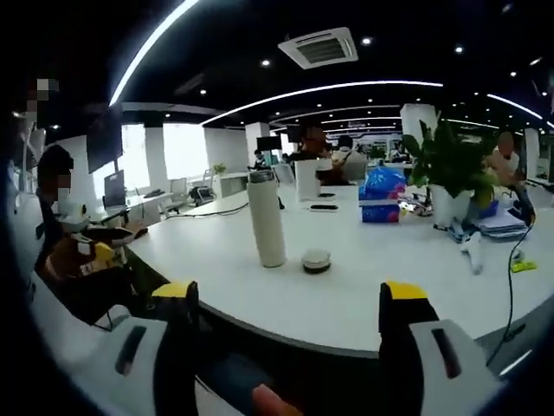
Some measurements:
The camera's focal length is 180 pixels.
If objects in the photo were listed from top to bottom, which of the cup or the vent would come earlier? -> The vent
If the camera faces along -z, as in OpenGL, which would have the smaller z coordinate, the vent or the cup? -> The vent
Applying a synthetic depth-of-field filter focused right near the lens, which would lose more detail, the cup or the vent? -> The vent
